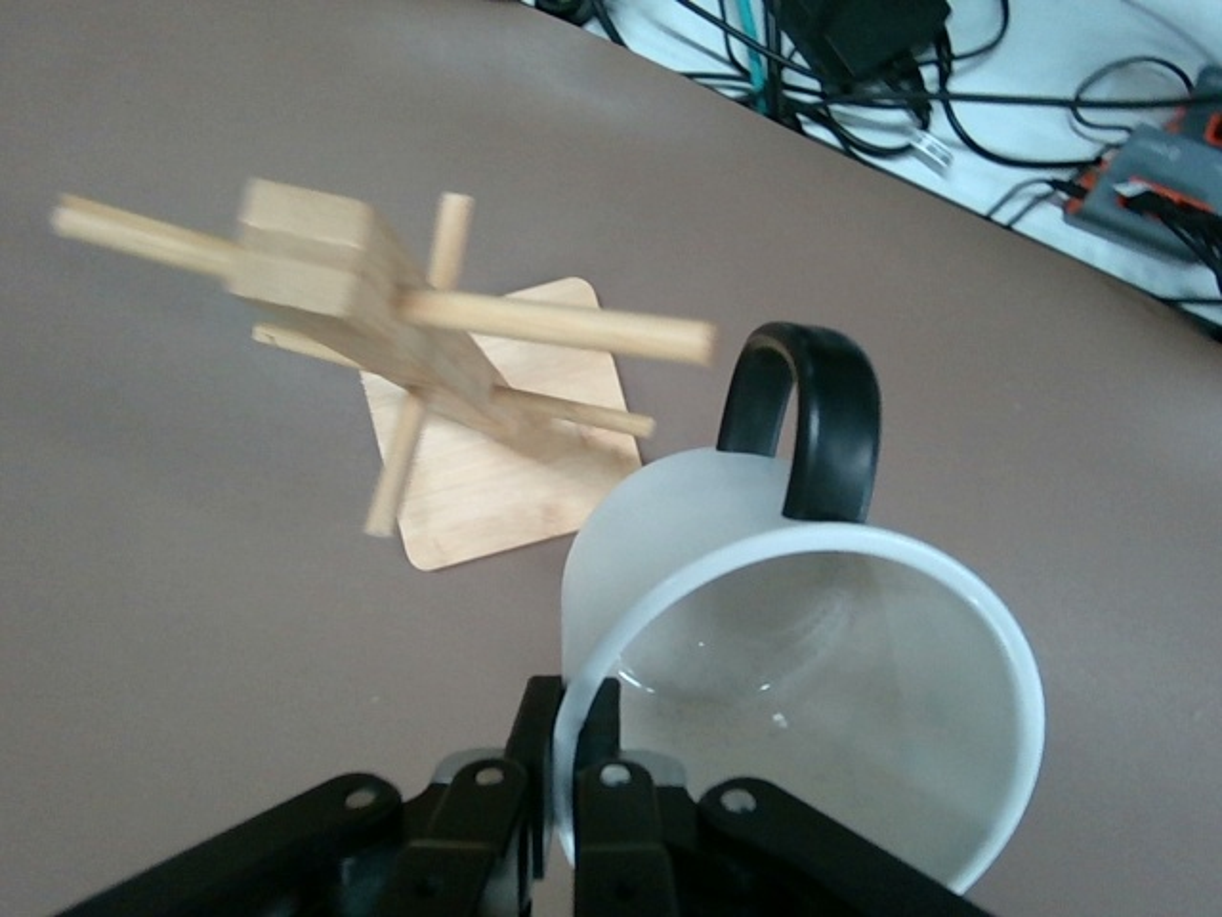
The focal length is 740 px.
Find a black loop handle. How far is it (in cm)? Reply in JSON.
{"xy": [816, 362], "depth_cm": 13.8}
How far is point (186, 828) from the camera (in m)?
0.47
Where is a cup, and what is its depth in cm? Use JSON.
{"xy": [804, 648], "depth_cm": 21.7}
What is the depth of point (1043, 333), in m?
0.50
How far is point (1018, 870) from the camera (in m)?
0.48
